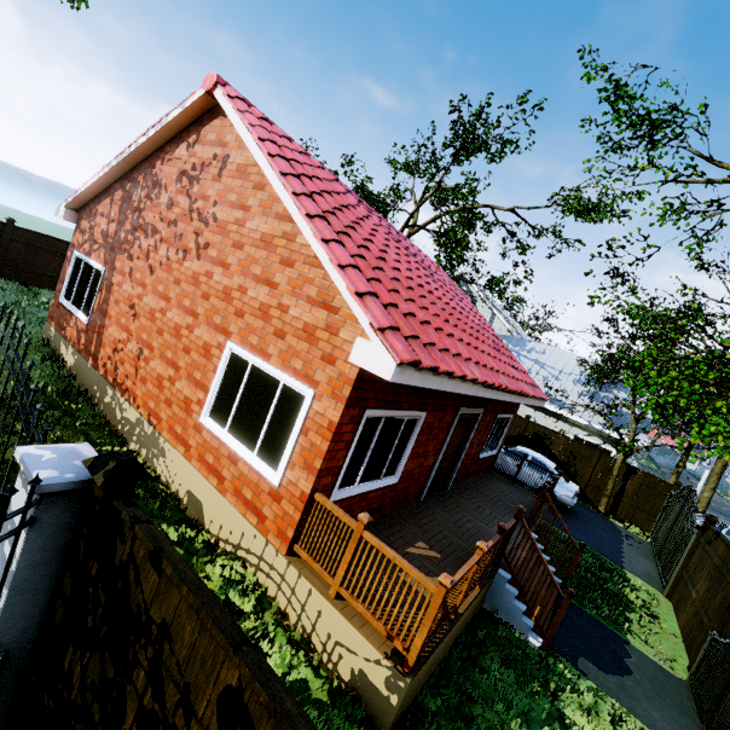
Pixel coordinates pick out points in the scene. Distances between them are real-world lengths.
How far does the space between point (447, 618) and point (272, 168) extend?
656 cm

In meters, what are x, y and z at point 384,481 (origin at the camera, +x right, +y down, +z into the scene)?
(0.34, 1.99, 6.65)

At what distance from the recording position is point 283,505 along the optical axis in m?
5.17

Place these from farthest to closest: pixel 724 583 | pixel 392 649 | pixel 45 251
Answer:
1. pixel 45 251
2. pixel 724 583
3. pixel 392 649

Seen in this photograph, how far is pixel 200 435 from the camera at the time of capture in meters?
6.30

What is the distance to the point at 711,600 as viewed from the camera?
827 centimetres

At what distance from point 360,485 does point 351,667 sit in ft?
7.37

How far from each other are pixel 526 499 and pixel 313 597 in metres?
8.88

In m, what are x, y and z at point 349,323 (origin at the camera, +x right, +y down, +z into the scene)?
(-0.19, -0.53, 4.92)

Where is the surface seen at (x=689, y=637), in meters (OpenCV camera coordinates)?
(7.04, 5.91, 8.46)

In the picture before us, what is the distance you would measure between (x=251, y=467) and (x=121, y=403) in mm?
3994

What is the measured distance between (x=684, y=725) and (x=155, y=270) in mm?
12070

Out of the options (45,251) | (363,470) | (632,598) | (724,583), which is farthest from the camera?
(45,251)

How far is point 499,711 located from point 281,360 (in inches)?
209

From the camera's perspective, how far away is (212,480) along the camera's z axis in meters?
6.01

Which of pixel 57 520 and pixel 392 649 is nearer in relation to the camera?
pixel 57 520

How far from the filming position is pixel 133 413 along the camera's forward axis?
24.5 ft

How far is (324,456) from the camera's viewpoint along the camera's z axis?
16.1ft

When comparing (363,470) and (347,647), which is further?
(363,470)

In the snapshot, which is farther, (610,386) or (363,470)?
(610,386)

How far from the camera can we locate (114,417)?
309 inches

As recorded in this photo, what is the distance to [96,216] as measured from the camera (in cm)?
953

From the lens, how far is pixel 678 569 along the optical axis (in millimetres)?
10815
